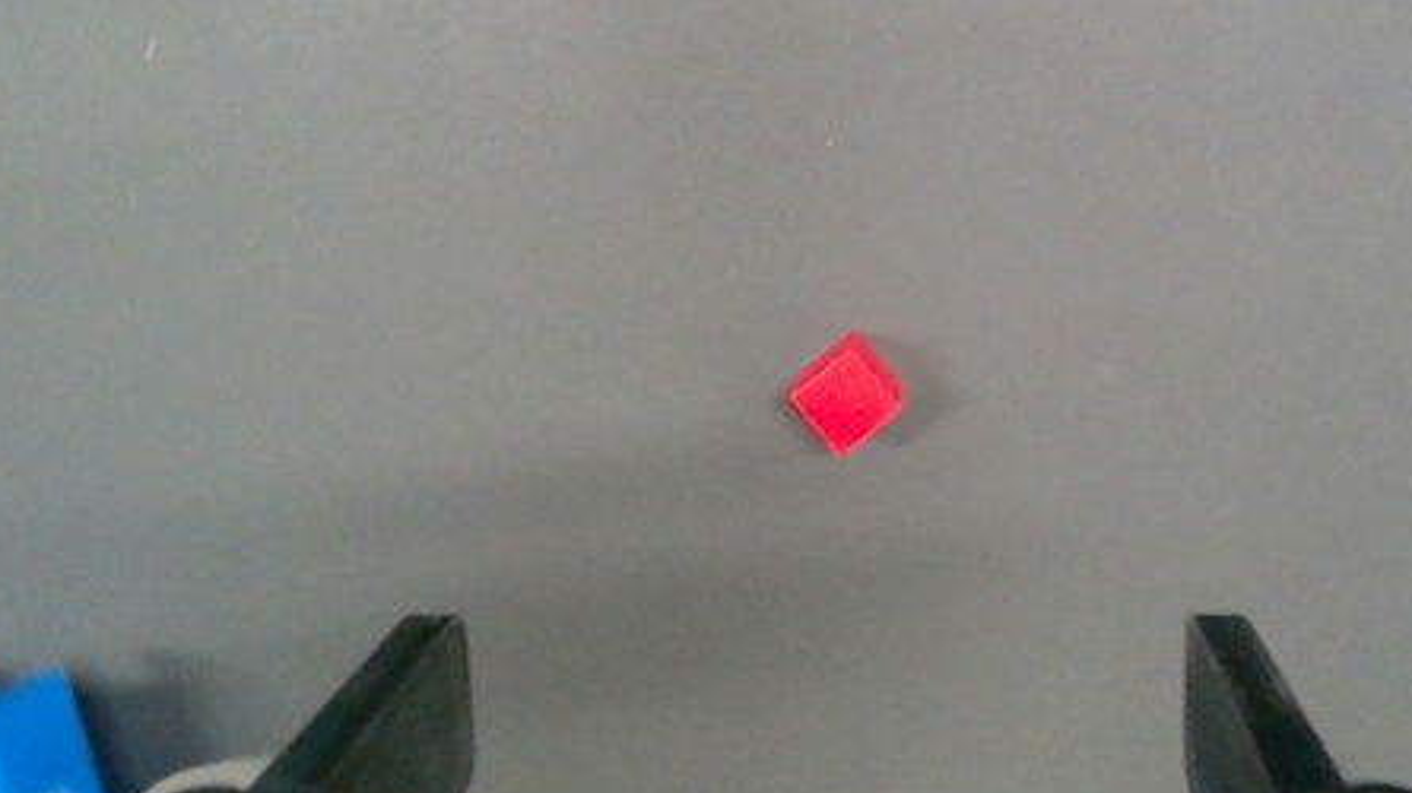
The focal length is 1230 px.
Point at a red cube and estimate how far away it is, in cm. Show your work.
Pixel: (851, 394)
Edges: (813, 424), (884, 365)
Size in pixels = √((884 − 813)² + (424 − 365)²) = 92 px
Real size ≈ 4.1 cm
Distance = focal length × real size ÷ size in pixels = 1230 × 4.1 ÷ 92 = 54.8 cm
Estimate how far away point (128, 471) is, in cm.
57.3
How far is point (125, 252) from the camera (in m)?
0.560
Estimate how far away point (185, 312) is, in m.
0.563
